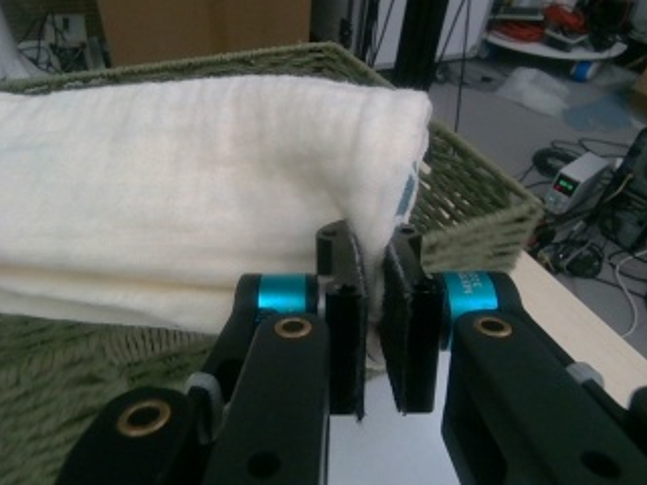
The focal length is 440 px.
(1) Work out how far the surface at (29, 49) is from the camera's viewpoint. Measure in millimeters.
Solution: 1736 millimeters.
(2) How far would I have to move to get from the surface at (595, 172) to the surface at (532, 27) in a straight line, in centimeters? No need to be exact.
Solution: 134 centimeters.
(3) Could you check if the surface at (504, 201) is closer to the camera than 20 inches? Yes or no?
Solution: Yes.
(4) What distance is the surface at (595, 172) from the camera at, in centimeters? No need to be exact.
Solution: 142 centimeters.
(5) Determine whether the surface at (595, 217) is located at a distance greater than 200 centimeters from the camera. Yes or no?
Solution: No.
